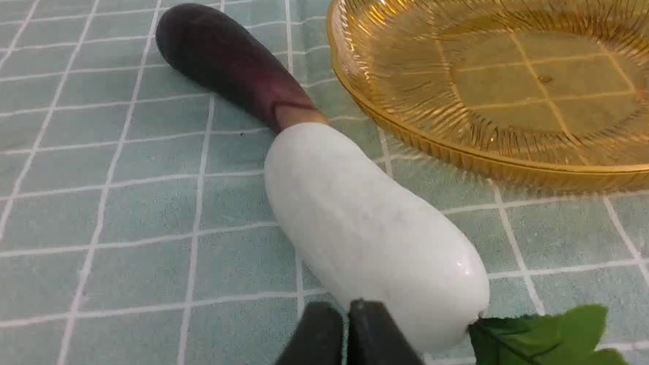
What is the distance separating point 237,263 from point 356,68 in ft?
0.458

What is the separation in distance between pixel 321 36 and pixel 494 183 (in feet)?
0.580

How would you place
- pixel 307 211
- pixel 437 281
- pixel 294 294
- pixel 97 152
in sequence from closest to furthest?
1. pixel 437 281
2. pixel 307 211
3. pixel 294 294
4. pixel 97 152

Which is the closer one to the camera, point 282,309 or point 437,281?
point 437,281

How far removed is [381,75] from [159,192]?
147 mm

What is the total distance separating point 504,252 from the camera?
287mm

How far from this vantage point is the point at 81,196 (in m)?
0.336

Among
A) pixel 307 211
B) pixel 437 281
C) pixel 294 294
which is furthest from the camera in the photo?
pixel 294 294

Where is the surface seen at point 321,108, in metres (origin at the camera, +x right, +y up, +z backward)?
(-0.002, 0.043, -0.379)

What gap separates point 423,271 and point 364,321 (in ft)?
0.382

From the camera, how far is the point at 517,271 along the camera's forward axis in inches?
10.99

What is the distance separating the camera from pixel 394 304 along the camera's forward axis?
221mm

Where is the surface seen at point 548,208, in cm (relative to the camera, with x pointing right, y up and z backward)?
(10.4, -1.2, -30.6)

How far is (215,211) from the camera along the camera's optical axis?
320mm

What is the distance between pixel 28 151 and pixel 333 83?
177 millimetres

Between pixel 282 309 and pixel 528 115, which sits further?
pixel 528 115

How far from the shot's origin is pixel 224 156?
35.2 cm

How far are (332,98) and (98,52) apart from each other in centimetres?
17.3

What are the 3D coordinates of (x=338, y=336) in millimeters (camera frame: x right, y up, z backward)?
(2, -24, -101)

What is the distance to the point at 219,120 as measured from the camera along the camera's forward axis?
0.378 metres

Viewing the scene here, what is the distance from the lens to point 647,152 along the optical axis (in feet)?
1.076

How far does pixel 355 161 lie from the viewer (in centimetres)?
26.0
